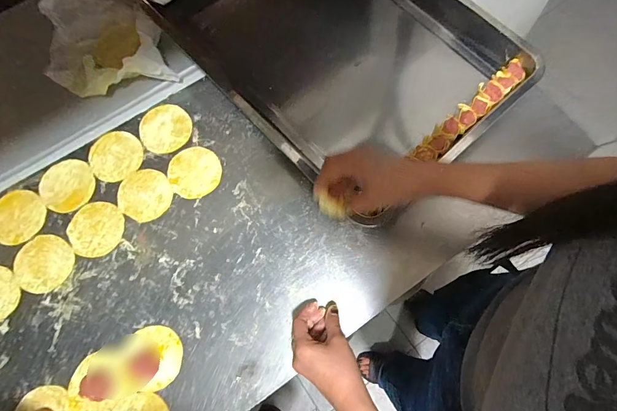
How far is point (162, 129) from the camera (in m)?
0.562
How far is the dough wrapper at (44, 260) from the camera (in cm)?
50.7
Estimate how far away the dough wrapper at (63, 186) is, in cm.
53.8
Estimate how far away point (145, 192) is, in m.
0.533
